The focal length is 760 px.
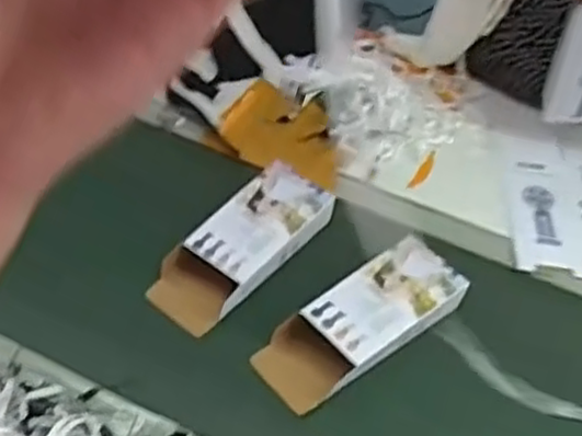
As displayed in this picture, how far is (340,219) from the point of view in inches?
39.94

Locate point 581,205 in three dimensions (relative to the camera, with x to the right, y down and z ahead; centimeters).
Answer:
(39.2, -1.6, 106.6)

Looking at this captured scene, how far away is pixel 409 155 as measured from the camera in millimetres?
1097

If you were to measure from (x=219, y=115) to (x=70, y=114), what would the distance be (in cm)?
90.6

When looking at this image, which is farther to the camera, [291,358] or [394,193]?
[394,193]

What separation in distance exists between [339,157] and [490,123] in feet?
0.764

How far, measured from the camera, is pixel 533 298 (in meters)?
0.999

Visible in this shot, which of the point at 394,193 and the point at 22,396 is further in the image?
the point at 394,193

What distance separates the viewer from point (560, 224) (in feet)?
3.404

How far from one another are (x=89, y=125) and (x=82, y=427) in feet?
2.085

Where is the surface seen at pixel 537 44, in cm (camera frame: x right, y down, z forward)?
(34.3, -24.2, 110.7)

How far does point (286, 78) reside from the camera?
1147 mm

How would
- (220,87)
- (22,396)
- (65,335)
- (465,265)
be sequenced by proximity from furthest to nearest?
(220,87), (465,265), (65,335), (22,396)

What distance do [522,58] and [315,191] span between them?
15.22 inches

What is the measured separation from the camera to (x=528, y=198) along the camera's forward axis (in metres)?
1.063

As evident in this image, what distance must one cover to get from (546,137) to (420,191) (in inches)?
8.66

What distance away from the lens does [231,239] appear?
916mm

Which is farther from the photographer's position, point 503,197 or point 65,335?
point 503,197

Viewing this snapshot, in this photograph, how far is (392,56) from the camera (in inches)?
47.24

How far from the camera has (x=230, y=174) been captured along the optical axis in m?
0.986

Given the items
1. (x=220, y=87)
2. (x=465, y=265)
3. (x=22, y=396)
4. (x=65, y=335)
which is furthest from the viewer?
(x=220, y=87)

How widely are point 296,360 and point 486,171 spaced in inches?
16.70

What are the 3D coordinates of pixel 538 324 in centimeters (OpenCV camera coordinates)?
(31.6, 13.8, 99.8)
